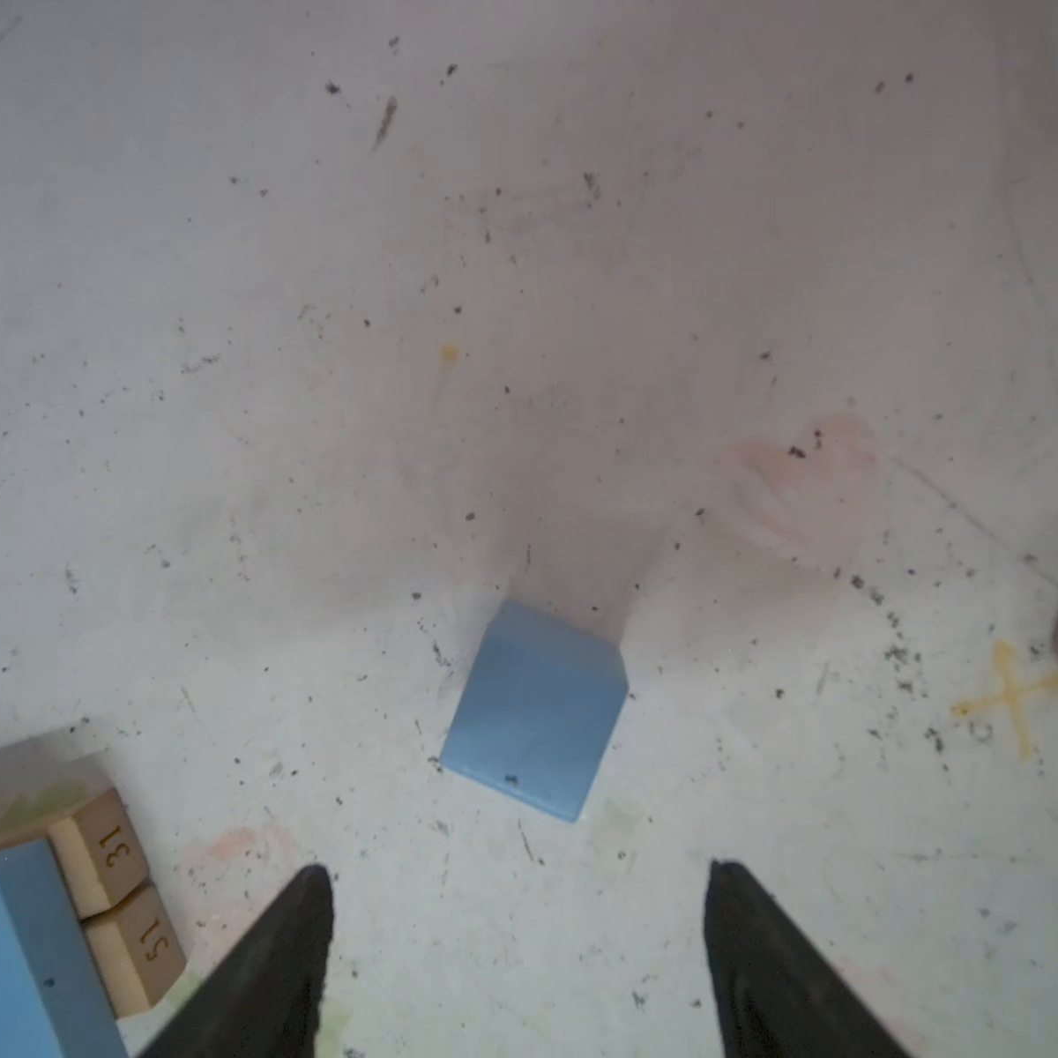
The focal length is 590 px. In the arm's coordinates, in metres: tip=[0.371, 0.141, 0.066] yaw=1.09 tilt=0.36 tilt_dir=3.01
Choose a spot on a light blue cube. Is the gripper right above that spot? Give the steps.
Light blue cube: pixel (538, 711)
Where the gripper would land: (530, 810)
Error right in the image ≈ 0.001 m
Error up in the image ≈ 0.020 m
Image right, in the arm's axes = (cos(yaw), sin(yaw)) = (cos(1.09), sin(1.09)) = (0.462, 0.887)
Image up, in the arm's axes = (-sin(yaw), cos(yaw)) = (-0.887, 0.462)
Move = error right · image right + error up · image up = 0.001 · (0.462, 0.887) + 0.020 · (-0.887, 0.462) = (-0.017, 0.010) m
New position = tip + move = (0.371, 0.141) + (-0.017, 0.010) = (0.354, 0.151) m
Length of the move = √((-0.017)² + 0.010²) = 0.01972 m
Lined up (within 0.02 m)? 0.01972 < 0.02, so yes
